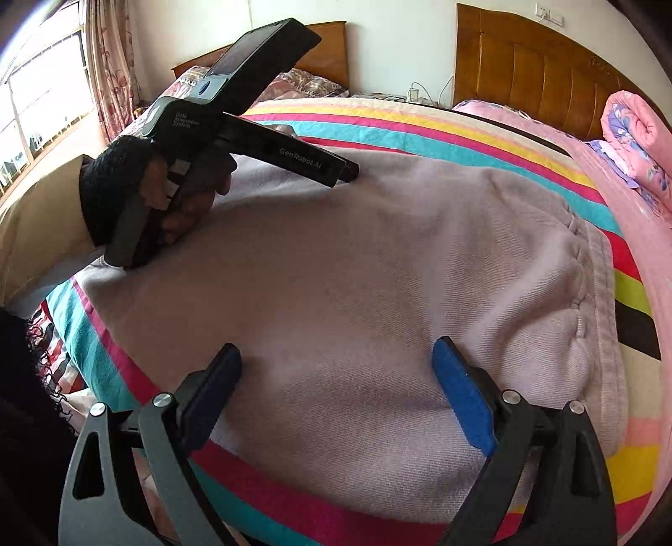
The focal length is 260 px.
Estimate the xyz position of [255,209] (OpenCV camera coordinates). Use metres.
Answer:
(-0.062, -0.051, 0.181)

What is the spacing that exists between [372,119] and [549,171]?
27.1 cm

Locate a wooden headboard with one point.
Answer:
(525, 72)

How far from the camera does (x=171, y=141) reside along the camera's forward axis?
0.11 m

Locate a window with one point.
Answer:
(42,105)

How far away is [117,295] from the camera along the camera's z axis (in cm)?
15.1

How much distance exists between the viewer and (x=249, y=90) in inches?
4.62

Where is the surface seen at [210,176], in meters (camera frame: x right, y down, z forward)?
(-0.087, -0.068, 0.150)

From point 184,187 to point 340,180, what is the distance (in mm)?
122

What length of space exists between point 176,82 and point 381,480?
217.4cm

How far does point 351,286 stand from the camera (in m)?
0.13

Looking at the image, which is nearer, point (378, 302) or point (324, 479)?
point (324, 479)

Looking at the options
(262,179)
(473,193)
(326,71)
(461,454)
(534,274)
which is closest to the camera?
(461,454)

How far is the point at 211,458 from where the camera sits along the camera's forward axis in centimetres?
9.1

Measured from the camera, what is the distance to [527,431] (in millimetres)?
50

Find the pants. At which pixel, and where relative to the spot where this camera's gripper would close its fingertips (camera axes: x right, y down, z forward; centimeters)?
[357, 273], offset (0.9, -3.9, 0.9)

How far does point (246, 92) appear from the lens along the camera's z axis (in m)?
0.12

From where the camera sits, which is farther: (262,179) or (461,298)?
(262,179)

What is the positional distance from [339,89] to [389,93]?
0.984 ft

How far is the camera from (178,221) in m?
0.16
